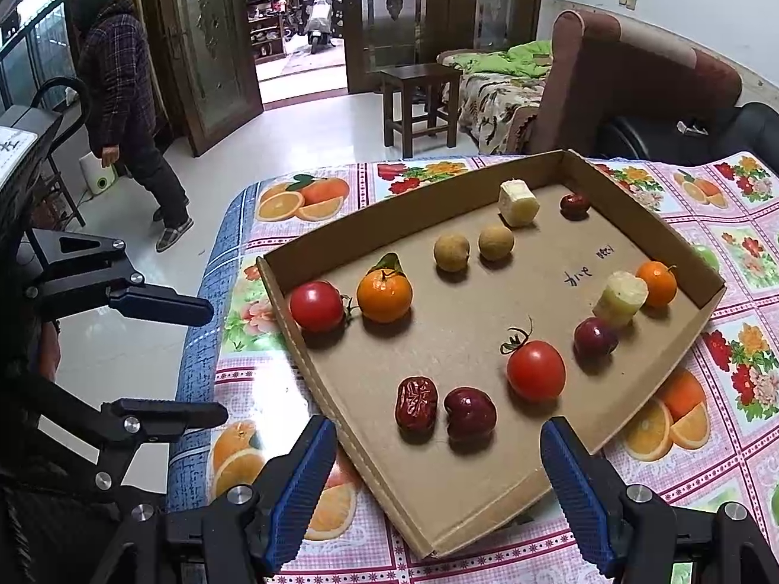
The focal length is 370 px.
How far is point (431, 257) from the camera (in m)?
0.270
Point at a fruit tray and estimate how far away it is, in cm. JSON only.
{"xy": [444, 497], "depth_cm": 17.6}
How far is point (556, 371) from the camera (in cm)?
18.8
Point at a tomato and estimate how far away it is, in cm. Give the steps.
Pixel: (316, 307)
Endpoints: (311, 282), (321, 332)
Apparent span = sqrt((321 - 311)**2 + (332 - 282)**2) = 51 px
True span ~ 3.1 cm
Depth = focal length * true span / apparent span = 370 * 3.1 / 51 = 22.5 cm
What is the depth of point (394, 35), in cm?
223.2
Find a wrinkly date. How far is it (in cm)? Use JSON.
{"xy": [415, 411], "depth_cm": 18.3}
